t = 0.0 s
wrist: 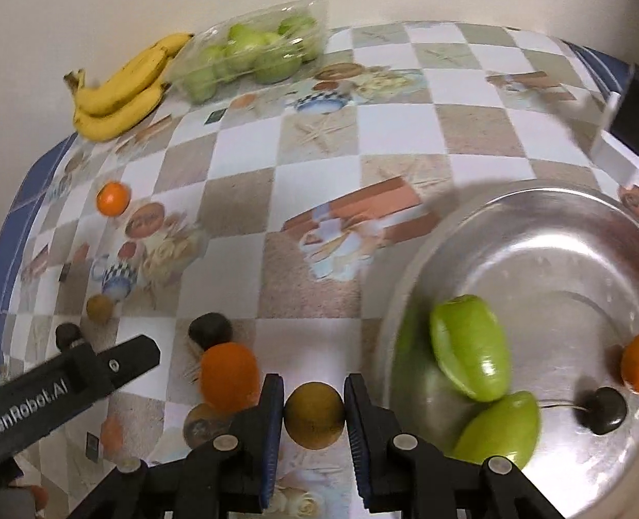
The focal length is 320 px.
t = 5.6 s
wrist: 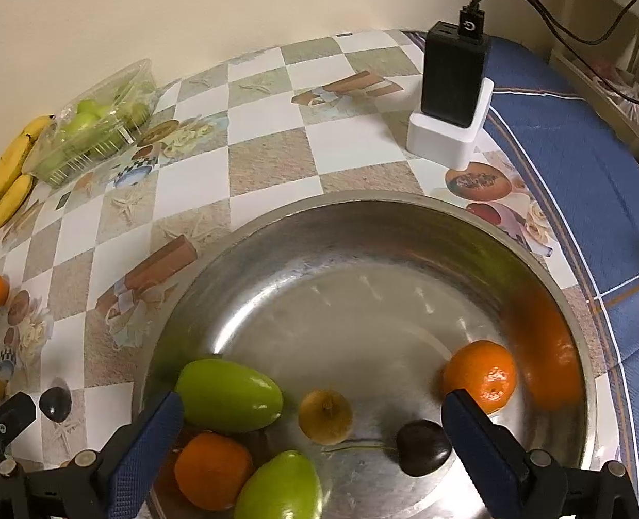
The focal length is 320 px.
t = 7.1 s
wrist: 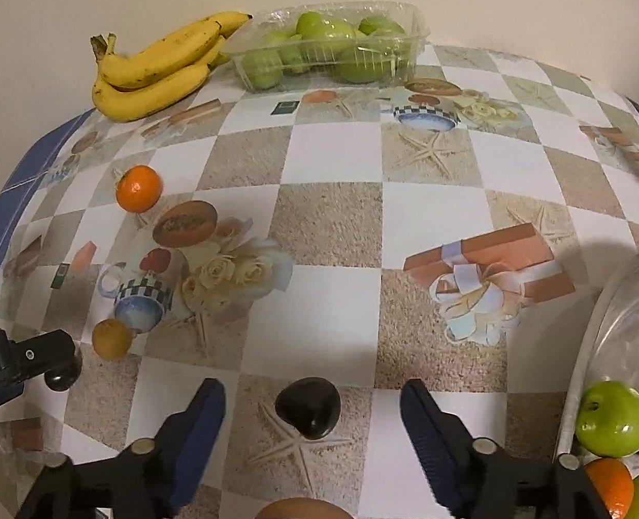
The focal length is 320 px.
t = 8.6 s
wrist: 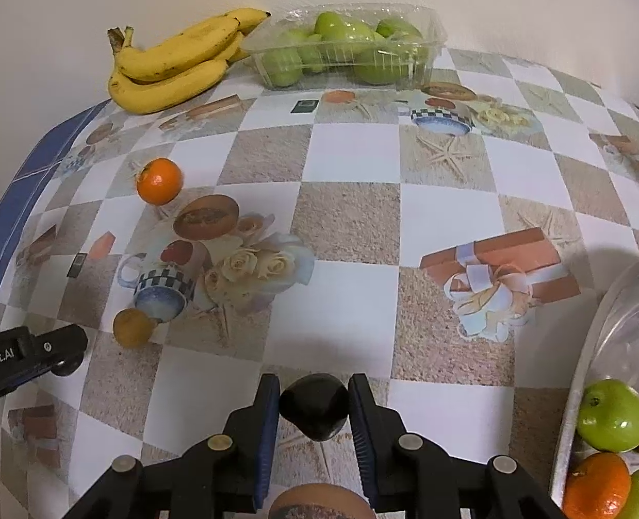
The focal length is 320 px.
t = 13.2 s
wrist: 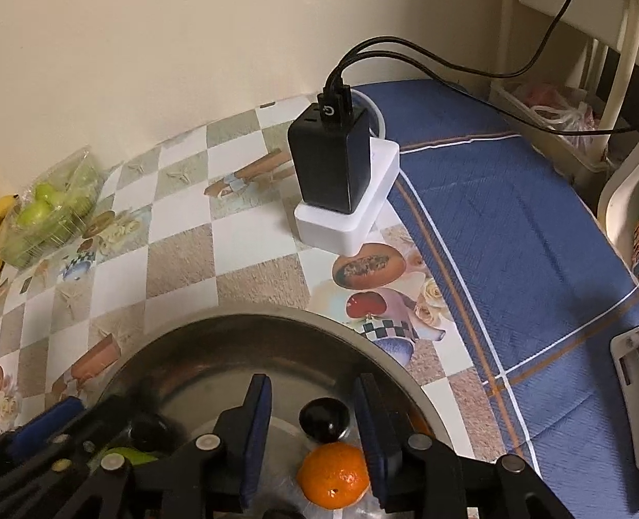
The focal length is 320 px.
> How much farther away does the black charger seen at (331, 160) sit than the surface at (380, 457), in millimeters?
115 mm.
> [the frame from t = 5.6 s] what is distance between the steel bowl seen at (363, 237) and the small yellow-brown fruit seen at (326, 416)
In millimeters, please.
98 mm.
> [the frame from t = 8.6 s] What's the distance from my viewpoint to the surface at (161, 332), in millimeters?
175 mm.
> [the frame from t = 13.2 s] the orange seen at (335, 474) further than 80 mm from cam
Yes.
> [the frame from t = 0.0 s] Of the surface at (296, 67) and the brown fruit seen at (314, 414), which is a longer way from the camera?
The surface at (296, 67).
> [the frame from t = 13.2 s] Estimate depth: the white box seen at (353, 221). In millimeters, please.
215 mm.
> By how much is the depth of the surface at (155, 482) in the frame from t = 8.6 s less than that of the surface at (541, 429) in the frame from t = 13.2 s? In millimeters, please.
89 mm.
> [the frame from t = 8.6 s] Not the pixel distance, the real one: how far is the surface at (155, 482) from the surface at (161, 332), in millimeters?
135 mm.
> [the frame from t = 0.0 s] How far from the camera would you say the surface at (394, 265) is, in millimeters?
189 mm.
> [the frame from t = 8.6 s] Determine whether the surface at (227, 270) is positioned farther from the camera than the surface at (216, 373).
Yes.
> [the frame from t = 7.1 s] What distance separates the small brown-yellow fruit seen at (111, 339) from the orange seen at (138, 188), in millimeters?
111 mm.
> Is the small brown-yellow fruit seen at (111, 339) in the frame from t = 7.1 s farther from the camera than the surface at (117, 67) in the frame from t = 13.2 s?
No.
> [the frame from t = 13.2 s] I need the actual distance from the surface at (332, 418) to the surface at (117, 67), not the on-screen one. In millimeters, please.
445 mm.
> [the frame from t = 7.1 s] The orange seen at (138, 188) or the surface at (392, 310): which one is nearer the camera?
The surface at (392, 310).
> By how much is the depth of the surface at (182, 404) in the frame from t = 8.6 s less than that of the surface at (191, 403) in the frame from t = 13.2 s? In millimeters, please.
29 mm.
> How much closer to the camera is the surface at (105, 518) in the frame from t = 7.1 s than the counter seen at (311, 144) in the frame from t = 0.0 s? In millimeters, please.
140 mm.
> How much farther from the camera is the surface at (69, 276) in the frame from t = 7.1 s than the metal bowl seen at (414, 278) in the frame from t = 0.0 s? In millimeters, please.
57 mm.
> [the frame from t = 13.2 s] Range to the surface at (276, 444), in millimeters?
163 mm.
